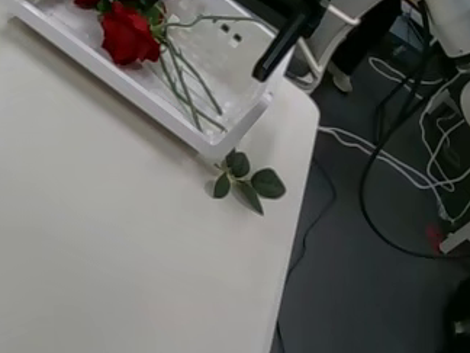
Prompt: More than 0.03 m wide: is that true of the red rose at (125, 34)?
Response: yep

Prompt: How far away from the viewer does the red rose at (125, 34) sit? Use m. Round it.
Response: ~0.76 m

